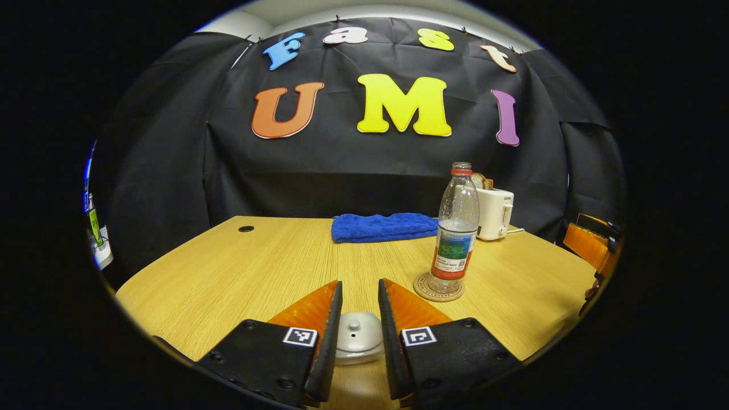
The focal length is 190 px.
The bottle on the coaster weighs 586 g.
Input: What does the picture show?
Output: A fisheye view from a gripper shows a wooden table with a bottle on a coaster, a blue towel and a white mug-like container, in front of a black backdrop with colourful letters.
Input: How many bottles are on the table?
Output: There is one bottle on the table.
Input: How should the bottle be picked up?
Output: Grip it gently but firmly around the body and lift it straight up, keeping it upright.
Input: Measured from the camera, is the round coaster near x=422, y=288 farther than the folded blue towel near x=384, y=226?
Output: No.
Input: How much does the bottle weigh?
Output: 586 g
